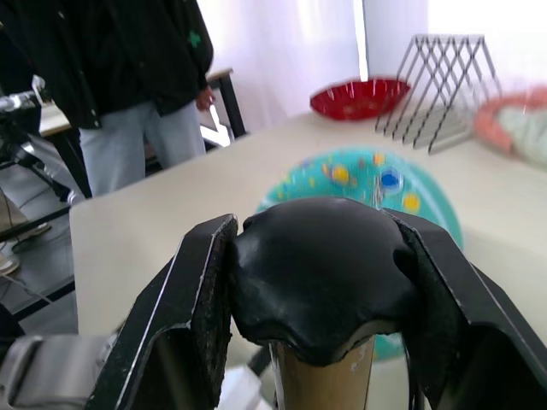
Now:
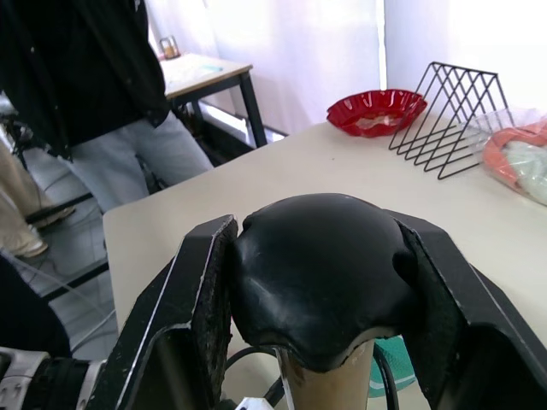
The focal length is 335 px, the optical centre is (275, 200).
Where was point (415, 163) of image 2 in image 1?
[403, 141]
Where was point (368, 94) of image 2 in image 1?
[351, 85]
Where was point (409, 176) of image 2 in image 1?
[398, 154]
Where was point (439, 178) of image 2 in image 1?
[429, 153]
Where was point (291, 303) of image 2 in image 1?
on the gripper
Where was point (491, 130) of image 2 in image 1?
[478, 101]
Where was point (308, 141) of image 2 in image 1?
[291, 130]
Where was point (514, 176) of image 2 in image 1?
[508, 141]
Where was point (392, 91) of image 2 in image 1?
[374, 81]
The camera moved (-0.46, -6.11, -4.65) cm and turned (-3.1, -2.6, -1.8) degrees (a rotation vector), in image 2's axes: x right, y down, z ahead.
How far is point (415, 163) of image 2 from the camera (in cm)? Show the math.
Match in image 1: (403, 141)
Lens distortion: small
Without the rotation = (403, 141) rotated by (3.1, 2.6, 1.8) degrees = (424, 125)
Shift in y = 125 - 163 = -38 px
Pixels from centre = 125 - 200 = -75 px
Depth = (focal length · move down - pixels from centre · move ahead) / shift = (335 · (-6.11) - (-75) · (-4.65)) / (-38) = (-2046.85 - 348.75) / (-38) = -2395.6 / (-38) = 63.0 cm
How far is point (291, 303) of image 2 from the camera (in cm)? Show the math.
Match in image 1: it moves with the camera, so can't triangulate
Depth by eye ≈ 6.3 cm
